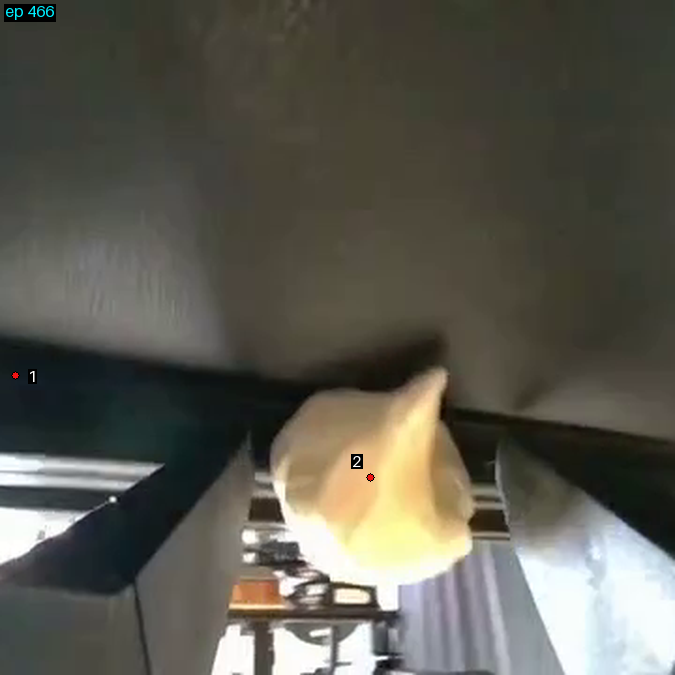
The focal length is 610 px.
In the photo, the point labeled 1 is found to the left of the gripper.
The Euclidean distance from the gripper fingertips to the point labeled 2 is 1.6 cm.
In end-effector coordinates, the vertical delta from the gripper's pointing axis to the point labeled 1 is 1.7 cm up.
